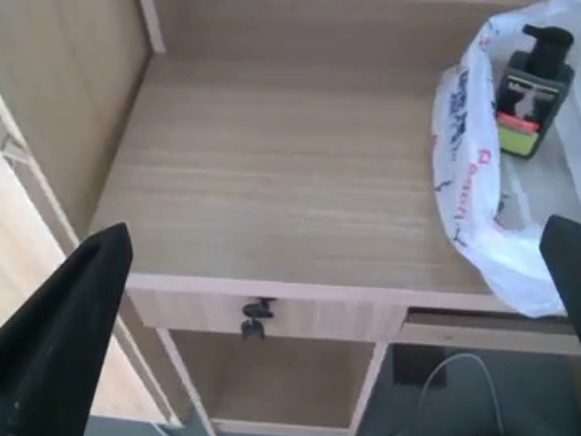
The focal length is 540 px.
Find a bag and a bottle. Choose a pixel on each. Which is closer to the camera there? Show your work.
Bag: at (486, 189), depth ≈ 43.0 cm
Bottle: at (533, 89), depth ≈ 50.6 cm
Compare the depths: 43.0 < 50.6
Answer: bag
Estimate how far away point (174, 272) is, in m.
0.491
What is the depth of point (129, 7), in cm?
60.5
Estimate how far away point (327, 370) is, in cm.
106.3
